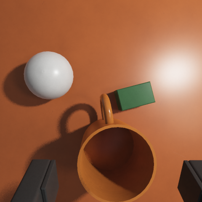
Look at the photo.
### Which one is closer up, the point at (25, 121) or the ball @ (48, 75)?
Between the point at (25, 121) and the ball @ (48, 75), the lens is nearest to the ball @ (48, 75).

### What distance separates the point at (151, 8) from the ball @ (48, 75)? No need to be exact.
distance from the point at (151, 8) to the ball @ (48, 75) is roughly 206 mm

### what depth is the block @ (134, 96) at
No need to be exact.
The distance between the lens and the block @ (134, 96) is 256 mm.

### Check whether the distance from the camera to the point at (175, 137) is below 180 mm. Write 1 for yes and 0 for no.
0

### Is the mug @ (115, 159) less than 610 mm out from the lens? Write 1 for yes and 0 for no.
1

### what is distance of the point at (27, 65) to the camera
No need to be exact.
Measured from the camera, the point at (27, 65) is 225 mm away.

### Is the point at (41, 126) at less than 200 mm from the camera? Write 1 for yes and 0 for no.
0

